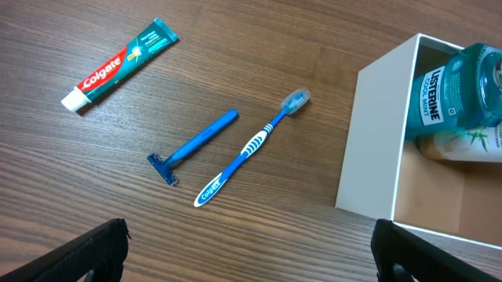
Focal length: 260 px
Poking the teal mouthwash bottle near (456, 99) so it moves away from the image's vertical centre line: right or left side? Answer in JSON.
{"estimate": "left"}
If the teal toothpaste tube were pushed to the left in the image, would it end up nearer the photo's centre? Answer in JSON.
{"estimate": "no"}
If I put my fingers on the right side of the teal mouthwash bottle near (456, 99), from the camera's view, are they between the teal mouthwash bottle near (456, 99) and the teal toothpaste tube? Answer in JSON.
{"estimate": "no"}
